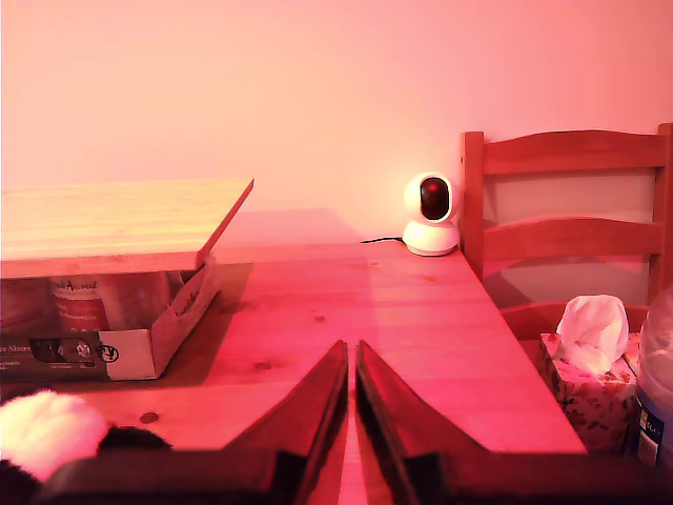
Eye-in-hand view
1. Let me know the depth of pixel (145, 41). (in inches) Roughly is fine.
Roughly 27in
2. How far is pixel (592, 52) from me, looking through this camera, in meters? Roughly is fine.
Roughly 0.75m
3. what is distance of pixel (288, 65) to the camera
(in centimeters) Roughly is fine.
Roughly 71cm
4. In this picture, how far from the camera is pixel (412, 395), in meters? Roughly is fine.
Roughly 0.10m
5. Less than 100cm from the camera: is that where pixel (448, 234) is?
Yes
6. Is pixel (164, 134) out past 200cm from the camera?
No
